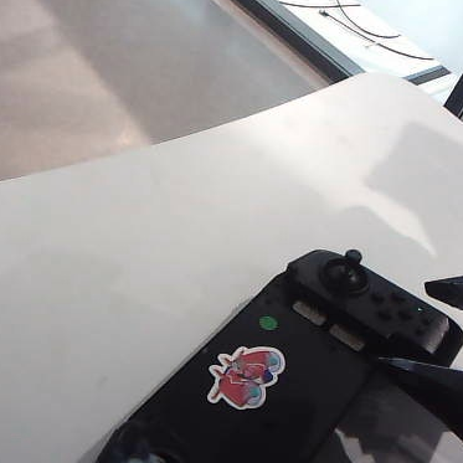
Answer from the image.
The breadth of the red sticker is about 1.4 inches.
Measured from the camera, the red sticker is 11.9 inches away.
